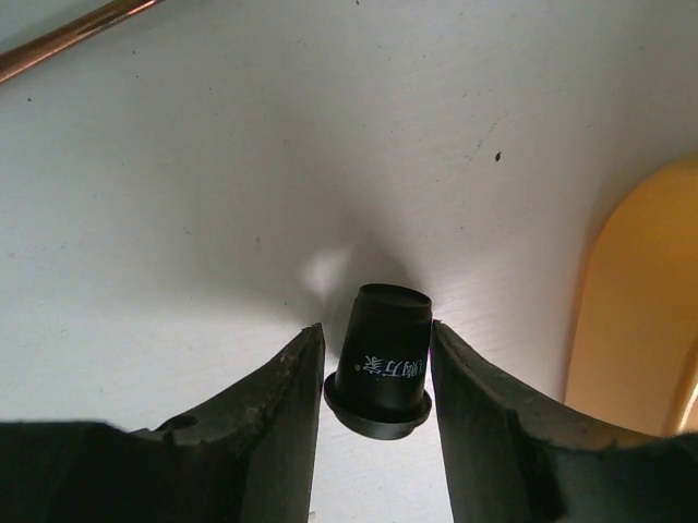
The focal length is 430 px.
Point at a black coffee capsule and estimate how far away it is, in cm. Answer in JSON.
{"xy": [376, 397], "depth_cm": 12.8}
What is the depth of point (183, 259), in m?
0.139
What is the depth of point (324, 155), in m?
0.127
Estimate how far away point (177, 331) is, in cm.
15.0
